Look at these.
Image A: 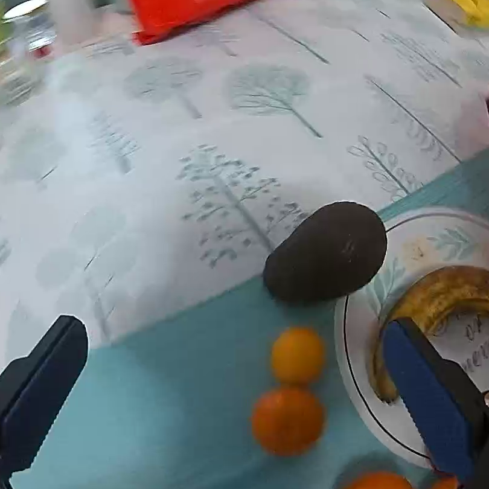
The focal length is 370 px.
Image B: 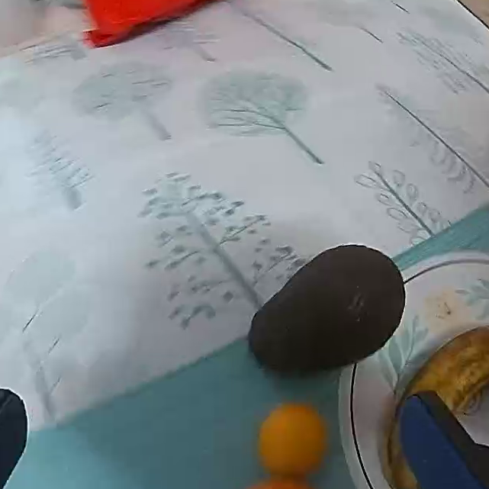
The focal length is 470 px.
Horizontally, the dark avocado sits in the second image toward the right.
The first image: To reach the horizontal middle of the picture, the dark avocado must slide left.
